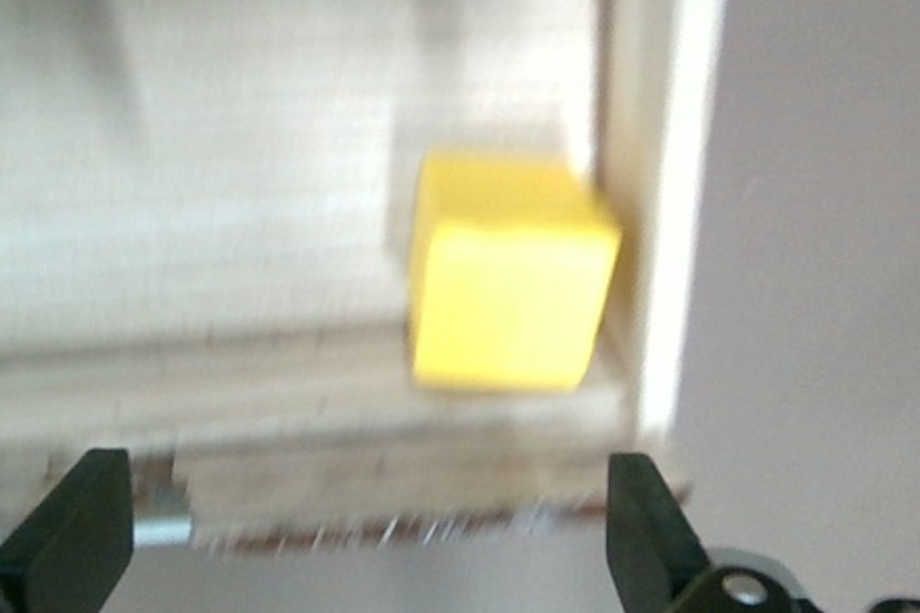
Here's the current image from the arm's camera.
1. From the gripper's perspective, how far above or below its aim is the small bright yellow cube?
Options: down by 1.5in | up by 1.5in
up by 1.5in
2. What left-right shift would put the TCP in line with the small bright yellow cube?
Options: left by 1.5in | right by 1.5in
right by 1.5in
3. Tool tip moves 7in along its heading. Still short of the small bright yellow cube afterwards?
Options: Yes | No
No
